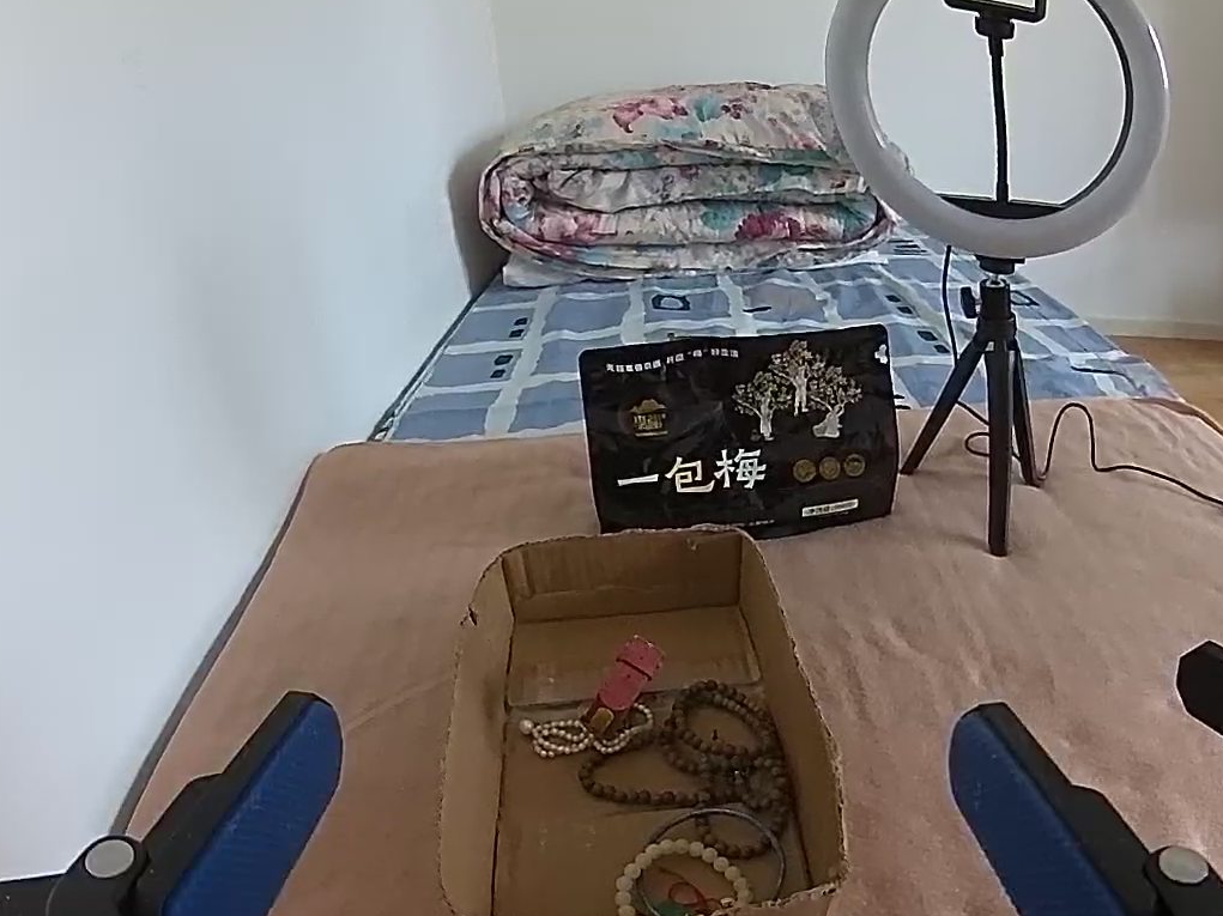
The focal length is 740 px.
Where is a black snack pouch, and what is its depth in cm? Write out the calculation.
Pixel: (743, 426)
Opposite edges: (587, 446), (896, 427)
Size in pixels = √((896 − 587)² + (446 − 427)²) = 310 px
Actual size ≈ 23.6 cm
Depth = focal length × actual size ÷ size in pixels = 740 × 23.6 ÷ 310 = 56.3 cm
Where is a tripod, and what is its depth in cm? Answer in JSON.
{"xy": [998, 362], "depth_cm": 50.9}
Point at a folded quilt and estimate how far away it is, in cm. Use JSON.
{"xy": [683, 175], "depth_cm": 117.3}
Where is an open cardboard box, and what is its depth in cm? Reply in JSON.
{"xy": [467, 734], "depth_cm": 36.1}
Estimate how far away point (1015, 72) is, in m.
1.427
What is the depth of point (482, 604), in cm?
44.0
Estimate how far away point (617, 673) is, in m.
0.377
